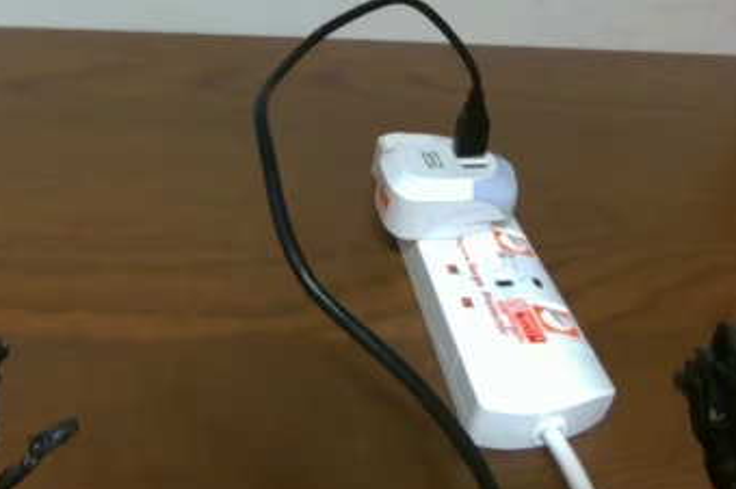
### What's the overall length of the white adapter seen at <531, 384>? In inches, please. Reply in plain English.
Looks like 6.1 inches.

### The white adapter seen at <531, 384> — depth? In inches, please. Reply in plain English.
The camera is 11.2 inches from the white adapter seen at <531, 384>.

